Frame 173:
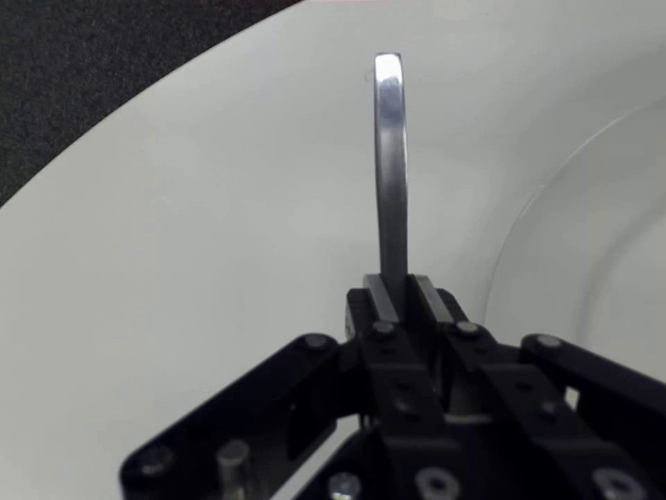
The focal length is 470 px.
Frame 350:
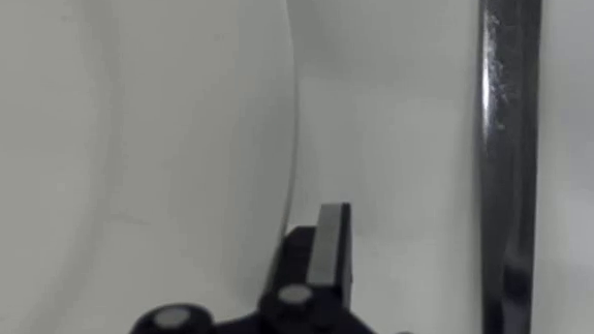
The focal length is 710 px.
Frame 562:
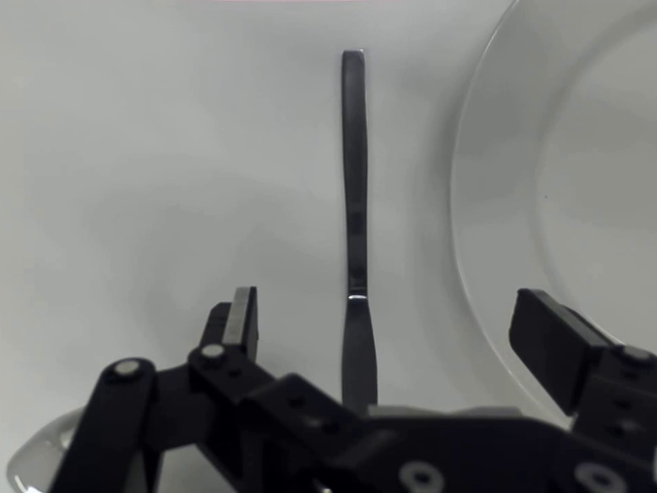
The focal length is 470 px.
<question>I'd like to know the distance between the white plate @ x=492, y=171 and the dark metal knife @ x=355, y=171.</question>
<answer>6.0 centimeters</answer>
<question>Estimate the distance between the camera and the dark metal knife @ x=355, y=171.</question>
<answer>22.3 centimeters</answer>
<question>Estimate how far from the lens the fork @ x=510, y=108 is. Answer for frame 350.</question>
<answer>17.4 centimeters</answer>
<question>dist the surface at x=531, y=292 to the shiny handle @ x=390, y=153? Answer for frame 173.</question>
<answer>9.9 centimeters</answer>
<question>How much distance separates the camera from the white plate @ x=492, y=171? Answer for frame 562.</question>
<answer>21.3 centimeters</answer>
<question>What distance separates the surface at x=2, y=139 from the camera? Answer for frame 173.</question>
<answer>137.7 centimeters</answer>
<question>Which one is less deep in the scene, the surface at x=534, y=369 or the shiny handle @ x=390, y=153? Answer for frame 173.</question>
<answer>The surface at x=534, y=369</answer>
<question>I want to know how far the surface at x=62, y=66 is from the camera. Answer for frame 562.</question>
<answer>20.9 centimeters</answer>
